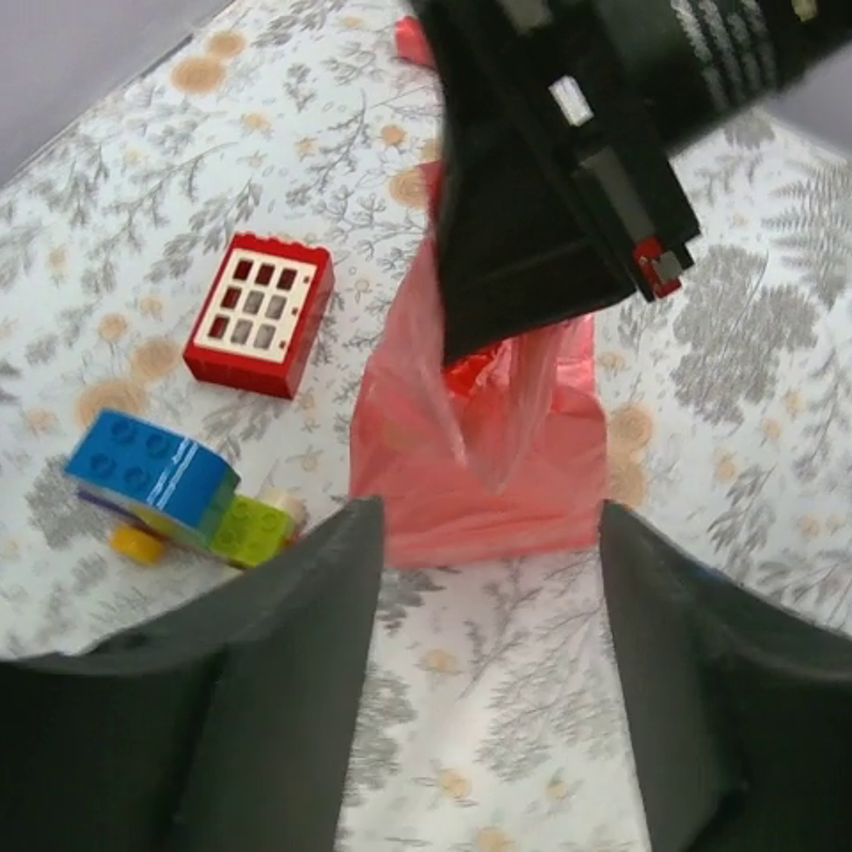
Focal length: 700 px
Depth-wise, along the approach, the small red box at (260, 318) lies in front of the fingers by 24.2 centimeters.
